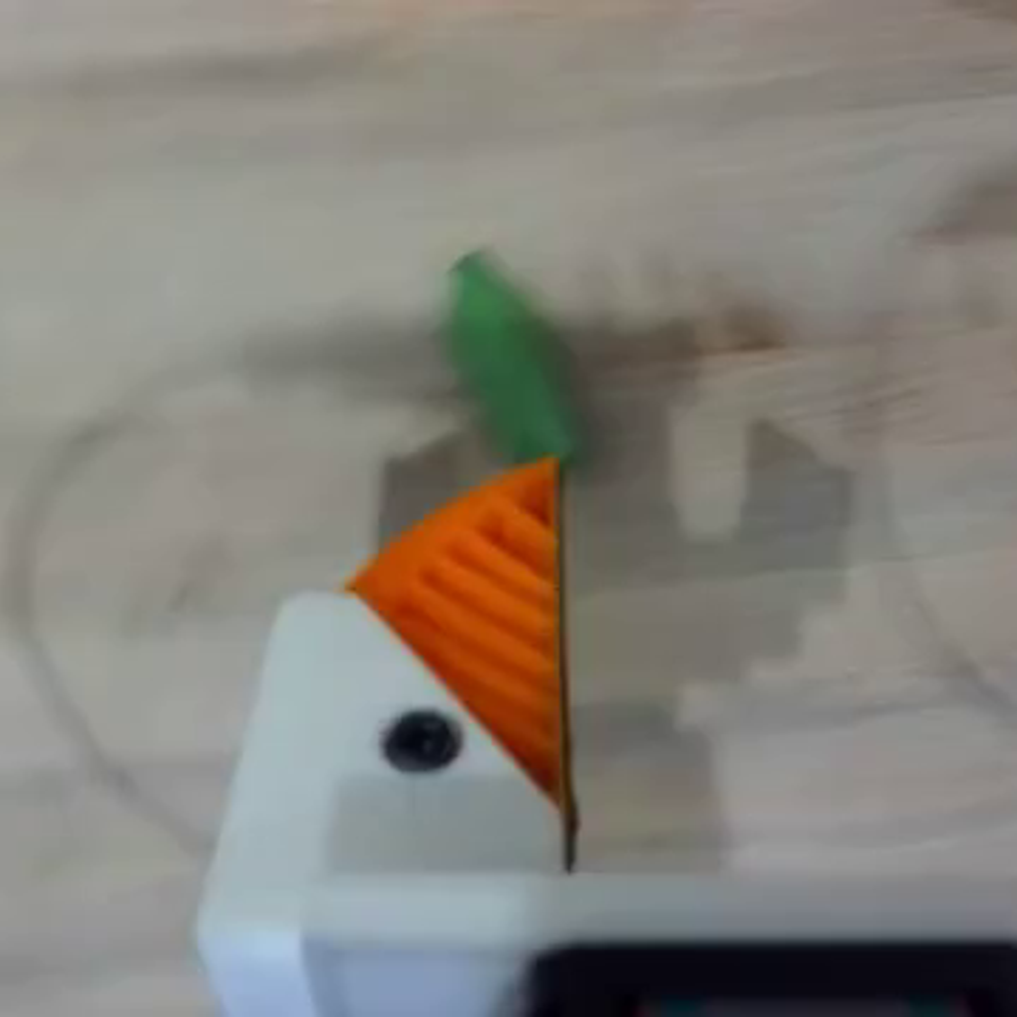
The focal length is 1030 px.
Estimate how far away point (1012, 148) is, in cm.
44.3
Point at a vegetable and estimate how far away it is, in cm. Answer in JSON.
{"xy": [507, 357], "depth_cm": 40.7}
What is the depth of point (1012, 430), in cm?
43.6
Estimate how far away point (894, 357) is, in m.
0.433
